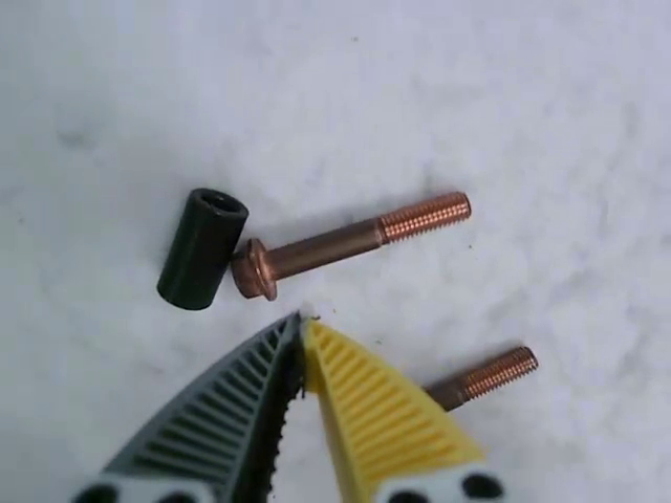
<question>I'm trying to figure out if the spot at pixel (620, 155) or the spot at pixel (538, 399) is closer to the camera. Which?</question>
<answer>The spot at pixel (620, 155) is closer to the camera.</answer>
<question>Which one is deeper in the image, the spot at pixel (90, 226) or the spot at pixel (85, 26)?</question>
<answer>The spot at pixel (90, 226) lies farther out.</answer>
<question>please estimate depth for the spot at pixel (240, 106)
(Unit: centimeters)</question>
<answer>I'd estimate 11.9 cm.</answer>
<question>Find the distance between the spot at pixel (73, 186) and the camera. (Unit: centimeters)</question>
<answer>Its depth is about 12.8 cm.</answer>
